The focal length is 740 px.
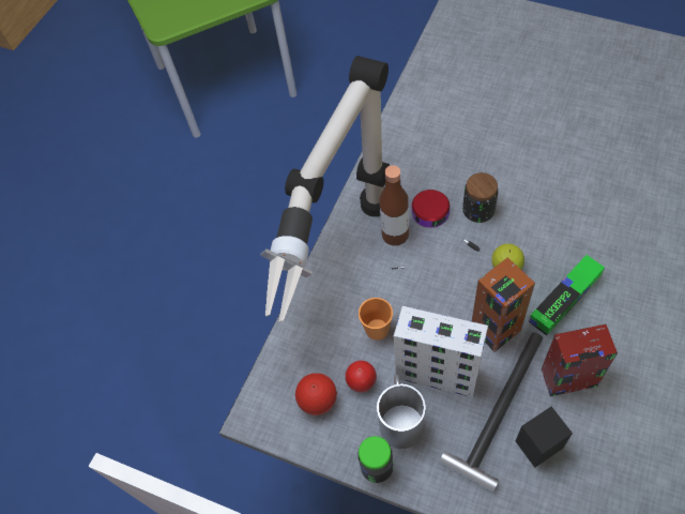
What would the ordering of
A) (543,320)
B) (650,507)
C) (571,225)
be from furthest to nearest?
(571,225)
(543,320)
(650,507)

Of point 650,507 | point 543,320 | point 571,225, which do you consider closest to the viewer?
point 650,507

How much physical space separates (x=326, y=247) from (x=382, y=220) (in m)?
0.152

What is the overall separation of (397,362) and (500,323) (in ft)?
0.675

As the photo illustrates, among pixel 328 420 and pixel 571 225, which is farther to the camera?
pixel 571 225

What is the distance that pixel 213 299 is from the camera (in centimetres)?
231.9

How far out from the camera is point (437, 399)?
1.434m

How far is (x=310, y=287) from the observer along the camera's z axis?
1.584 meters

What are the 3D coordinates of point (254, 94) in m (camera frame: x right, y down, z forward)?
(-0.324, -0.598, 2.738)

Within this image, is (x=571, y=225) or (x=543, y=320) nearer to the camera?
(x=543, y=320)

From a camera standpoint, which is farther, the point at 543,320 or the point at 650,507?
the point at 543,320

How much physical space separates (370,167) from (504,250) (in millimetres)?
327

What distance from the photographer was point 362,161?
5.095 feet

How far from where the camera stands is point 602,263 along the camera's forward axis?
155.3cm

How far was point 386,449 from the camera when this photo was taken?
1290 millimetres

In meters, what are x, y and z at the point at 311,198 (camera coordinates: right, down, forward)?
(-0.057, -0.109, 1.382)

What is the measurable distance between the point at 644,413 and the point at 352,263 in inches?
26.15

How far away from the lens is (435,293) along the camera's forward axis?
5.088 feet

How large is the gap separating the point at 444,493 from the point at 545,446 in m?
0.208

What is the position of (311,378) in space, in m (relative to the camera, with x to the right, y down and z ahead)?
(-0.058, 0.231, 1.405)

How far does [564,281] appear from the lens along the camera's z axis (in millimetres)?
1499

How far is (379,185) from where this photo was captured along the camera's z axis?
5.110 ft

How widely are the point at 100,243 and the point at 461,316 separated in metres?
1.411
